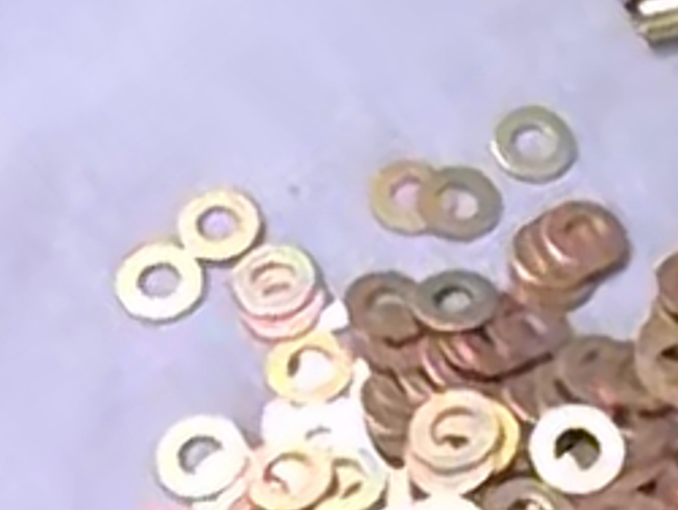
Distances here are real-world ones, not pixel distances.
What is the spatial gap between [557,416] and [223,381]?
6.3 centimetres

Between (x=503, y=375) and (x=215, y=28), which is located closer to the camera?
(x=503, y=375)

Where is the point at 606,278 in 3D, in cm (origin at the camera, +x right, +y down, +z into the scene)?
(5.2, 0.4, 32.9)

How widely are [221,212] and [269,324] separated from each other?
0.086 feet

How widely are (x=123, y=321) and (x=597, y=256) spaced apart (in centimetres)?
9.2

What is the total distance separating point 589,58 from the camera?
0.357 meters

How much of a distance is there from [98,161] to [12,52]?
0.031 metres

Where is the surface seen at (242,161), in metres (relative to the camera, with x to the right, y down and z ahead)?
(-0.019, -0.019, 0.345)

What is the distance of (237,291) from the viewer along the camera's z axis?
0.329m

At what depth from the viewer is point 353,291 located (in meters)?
0.327

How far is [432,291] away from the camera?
0.328 meters

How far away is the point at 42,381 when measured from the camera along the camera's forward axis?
0.320m

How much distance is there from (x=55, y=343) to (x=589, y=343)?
10.1 cm

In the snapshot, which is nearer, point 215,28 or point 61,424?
point 61,424

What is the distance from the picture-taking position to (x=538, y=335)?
32.2cm

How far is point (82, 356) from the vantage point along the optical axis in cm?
32.3

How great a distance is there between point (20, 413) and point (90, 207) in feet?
0.150

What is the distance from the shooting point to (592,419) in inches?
12.13

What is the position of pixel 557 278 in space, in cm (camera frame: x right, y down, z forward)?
(4.2, 0.4, 33.0)

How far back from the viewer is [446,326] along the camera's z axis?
323 millimetres
